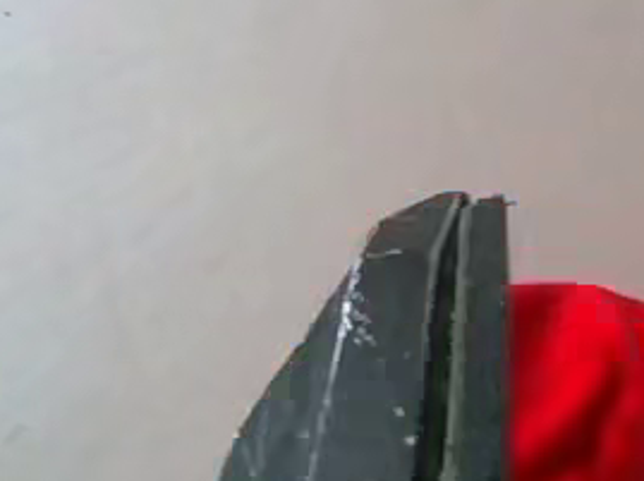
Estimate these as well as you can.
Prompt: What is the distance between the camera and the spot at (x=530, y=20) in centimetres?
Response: 18.9 cm.

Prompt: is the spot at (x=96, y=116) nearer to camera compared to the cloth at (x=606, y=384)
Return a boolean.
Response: False

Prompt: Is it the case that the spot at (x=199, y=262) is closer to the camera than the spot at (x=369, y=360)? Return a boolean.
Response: False

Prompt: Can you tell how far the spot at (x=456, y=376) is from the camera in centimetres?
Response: 6.7 cm.

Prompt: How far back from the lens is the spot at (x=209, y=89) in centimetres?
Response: 18.2 cm.

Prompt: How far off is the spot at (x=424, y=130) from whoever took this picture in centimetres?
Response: 17.6 cm.

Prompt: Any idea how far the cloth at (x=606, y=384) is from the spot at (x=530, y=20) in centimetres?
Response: 9.9 cm.

